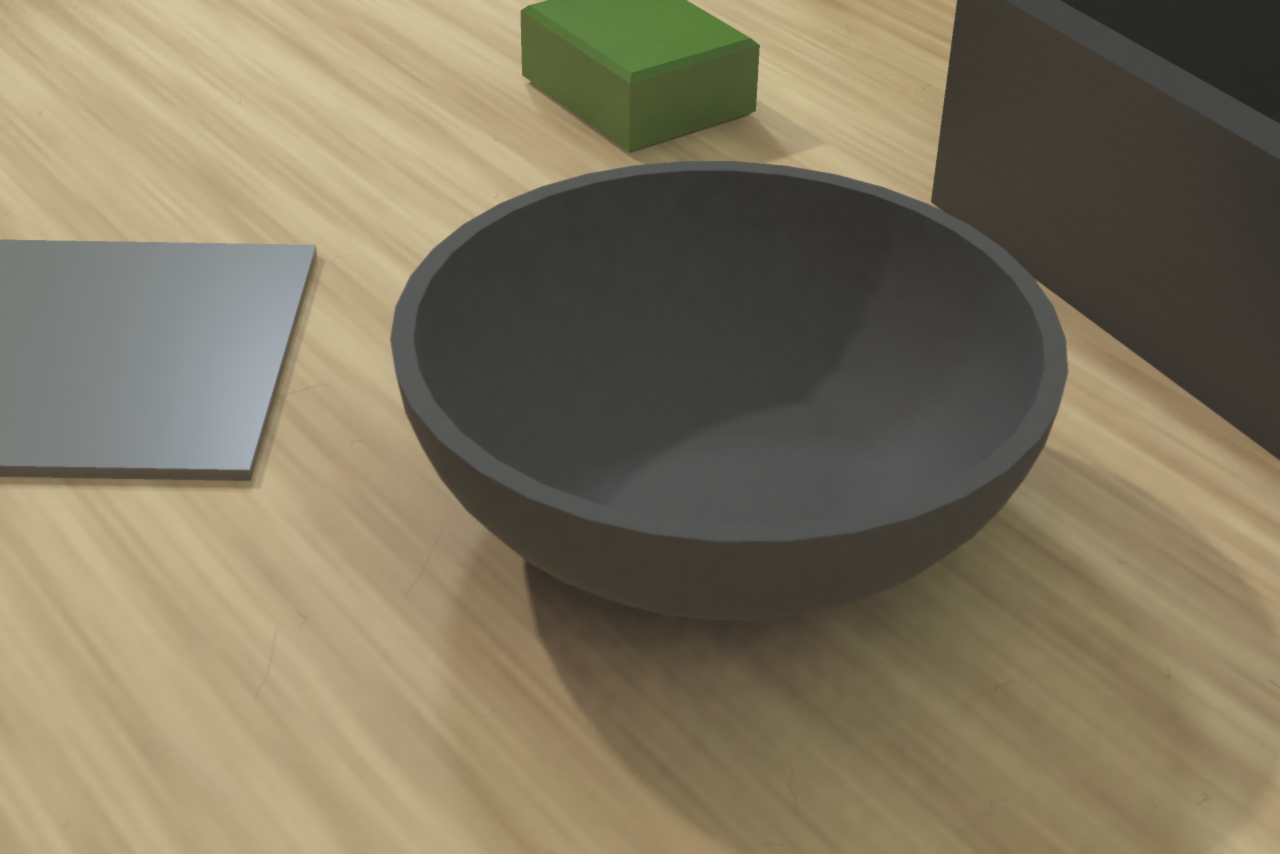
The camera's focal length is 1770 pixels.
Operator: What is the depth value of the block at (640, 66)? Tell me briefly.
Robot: 328 mm, roughly.
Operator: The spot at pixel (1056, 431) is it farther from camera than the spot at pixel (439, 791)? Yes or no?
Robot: yes
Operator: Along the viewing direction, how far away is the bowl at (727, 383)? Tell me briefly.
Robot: About 269 mm.
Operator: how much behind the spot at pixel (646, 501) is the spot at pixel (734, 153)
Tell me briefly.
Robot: Roughly 89 mm farther from the camera.
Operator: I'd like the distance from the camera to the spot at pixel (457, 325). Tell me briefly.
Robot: It's roughly 250 mm from the lens.
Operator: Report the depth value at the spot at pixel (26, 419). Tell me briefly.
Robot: Roughly 263 mm.
